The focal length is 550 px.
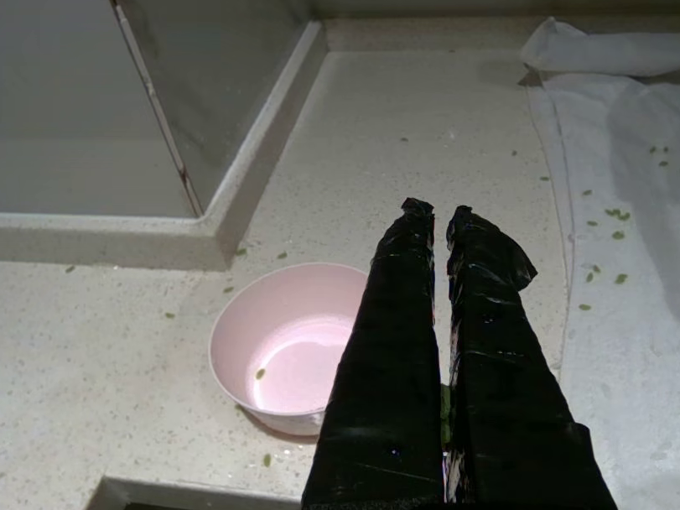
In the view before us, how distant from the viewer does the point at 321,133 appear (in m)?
0.588

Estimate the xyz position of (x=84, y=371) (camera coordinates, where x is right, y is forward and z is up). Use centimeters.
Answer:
(-17.7, 39.6, -8.1)

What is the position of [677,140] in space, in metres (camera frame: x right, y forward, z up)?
(0.312, 0.489, 0.106)

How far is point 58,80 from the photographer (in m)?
0.366

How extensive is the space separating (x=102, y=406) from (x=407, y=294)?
12.93 inches

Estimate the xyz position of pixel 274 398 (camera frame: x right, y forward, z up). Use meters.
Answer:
(-0.041, 0.355, -0.092)

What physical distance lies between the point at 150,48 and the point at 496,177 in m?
0.301

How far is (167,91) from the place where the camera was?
1.230 ft

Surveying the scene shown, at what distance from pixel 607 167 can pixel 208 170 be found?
1.129ft

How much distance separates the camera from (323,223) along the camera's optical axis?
0.478 metres

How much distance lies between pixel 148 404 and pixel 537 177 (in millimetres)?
366

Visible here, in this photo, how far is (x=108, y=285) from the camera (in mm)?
451

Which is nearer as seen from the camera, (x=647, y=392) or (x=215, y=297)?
(x=647, y=392)

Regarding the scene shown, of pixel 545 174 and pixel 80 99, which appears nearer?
pixel 80 99

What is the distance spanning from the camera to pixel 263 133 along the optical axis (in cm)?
52.3

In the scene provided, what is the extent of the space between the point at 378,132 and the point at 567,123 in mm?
190

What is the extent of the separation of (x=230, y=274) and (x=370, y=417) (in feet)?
1.224

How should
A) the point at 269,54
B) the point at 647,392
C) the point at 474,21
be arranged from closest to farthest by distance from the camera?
the point at 647,392
the point at 269,54
the point at 474,21

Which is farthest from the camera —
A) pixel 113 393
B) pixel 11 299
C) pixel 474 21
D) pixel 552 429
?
pixel 474 21

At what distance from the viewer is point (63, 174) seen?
42.4 centimetres

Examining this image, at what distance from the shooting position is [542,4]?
0.657 metres

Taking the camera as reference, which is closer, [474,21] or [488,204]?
[488,204]

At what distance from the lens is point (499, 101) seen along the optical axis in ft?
1.931
